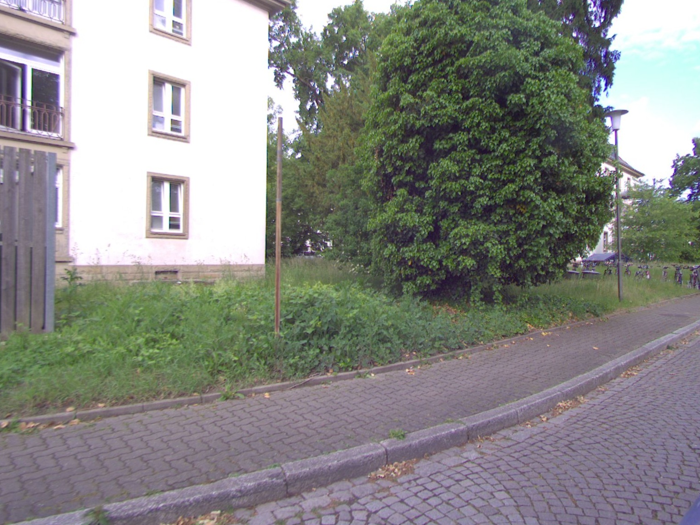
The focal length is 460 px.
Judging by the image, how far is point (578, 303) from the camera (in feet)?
36.6

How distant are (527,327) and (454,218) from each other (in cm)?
236

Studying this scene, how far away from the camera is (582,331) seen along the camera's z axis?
8653 millimetres

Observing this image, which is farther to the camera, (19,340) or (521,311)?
(521,311)

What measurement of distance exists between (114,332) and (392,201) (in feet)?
18.0

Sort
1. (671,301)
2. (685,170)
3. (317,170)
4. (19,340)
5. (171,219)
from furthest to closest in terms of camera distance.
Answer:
1. (685,170)
2. (317,170)
3. (171,219)
4. (671,301)
5. (19,340)

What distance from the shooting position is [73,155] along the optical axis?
581 inches

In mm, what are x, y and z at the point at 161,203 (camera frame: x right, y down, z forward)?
(-6876, -2094, 16852)

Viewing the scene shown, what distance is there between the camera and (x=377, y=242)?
9.84m

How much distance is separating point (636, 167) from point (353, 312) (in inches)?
2408

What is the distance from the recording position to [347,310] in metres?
6.57

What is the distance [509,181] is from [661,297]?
396 inches

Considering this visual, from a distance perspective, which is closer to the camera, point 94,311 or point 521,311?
point 94,311

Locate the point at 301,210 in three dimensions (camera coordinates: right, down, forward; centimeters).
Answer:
(-330, -345, 3143)

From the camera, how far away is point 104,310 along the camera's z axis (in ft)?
21.2

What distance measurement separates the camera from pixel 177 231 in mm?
17120

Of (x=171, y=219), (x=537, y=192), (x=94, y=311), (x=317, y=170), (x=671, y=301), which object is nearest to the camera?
(x=94, y=311)

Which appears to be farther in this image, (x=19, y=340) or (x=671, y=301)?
(x=671, y=301)

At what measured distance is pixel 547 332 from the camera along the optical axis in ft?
27.5

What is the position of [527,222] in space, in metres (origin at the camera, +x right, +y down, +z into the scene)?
(3.33, -0.72, 8.48)

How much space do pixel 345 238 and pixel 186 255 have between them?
301 inches

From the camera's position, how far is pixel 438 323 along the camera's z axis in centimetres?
690

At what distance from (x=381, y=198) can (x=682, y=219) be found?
46793mm
